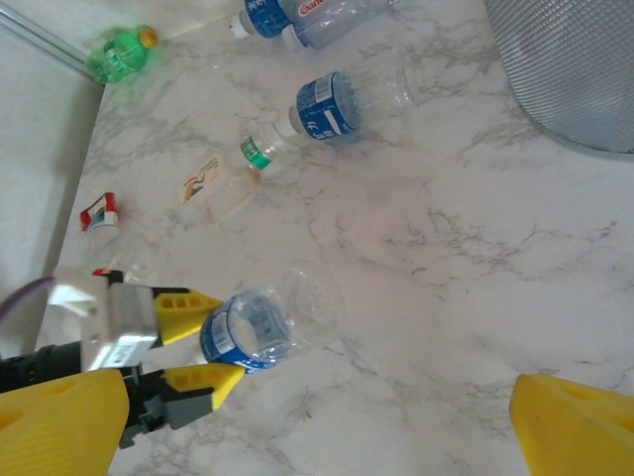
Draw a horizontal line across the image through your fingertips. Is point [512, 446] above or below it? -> below
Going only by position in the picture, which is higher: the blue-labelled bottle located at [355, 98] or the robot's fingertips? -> the blue-labelled bottle located at [355, 98]
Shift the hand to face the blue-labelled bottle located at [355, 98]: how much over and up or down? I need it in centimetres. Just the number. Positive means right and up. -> +3.7, +3.6
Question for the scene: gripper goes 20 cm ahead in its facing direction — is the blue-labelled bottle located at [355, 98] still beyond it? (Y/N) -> Y
